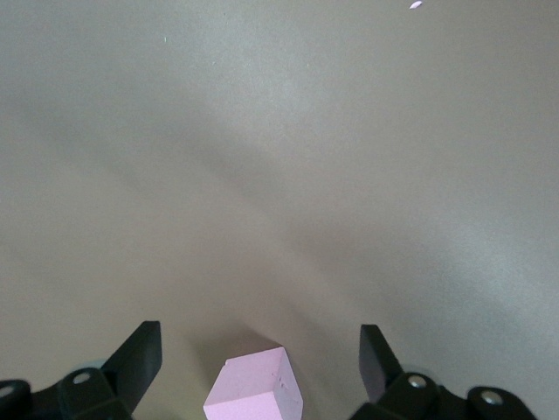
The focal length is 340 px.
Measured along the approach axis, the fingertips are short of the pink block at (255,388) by 0.098 metres.
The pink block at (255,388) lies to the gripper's left.
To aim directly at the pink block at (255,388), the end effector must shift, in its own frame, down.
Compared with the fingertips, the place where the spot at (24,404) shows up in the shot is lower.
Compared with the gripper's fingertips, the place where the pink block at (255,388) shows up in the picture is lower.
